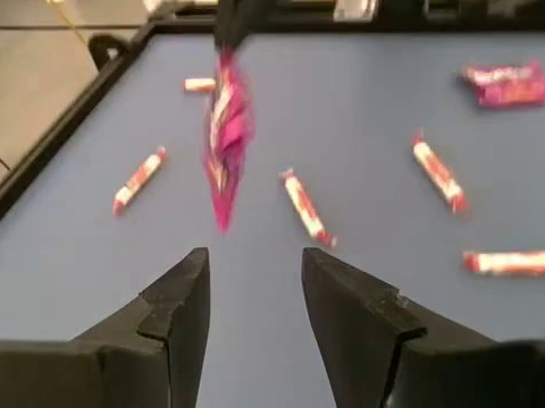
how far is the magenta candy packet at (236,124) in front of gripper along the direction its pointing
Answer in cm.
8.0cm
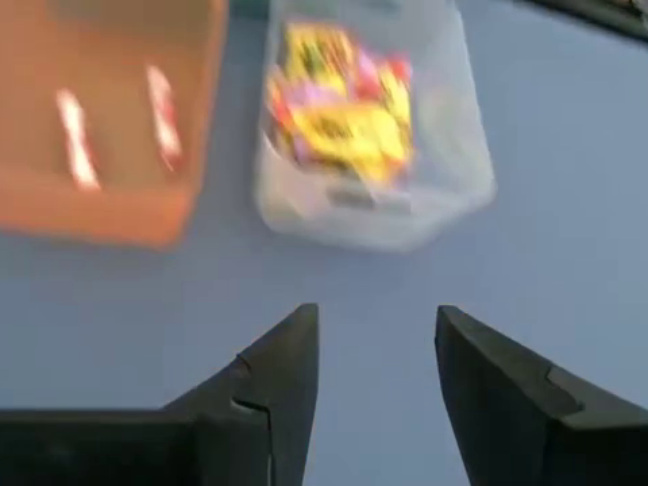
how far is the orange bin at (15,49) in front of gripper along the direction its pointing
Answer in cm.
19.3cm
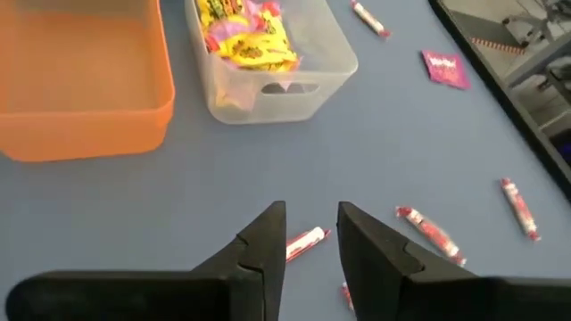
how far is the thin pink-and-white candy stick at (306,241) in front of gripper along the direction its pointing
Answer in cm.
11.4cm
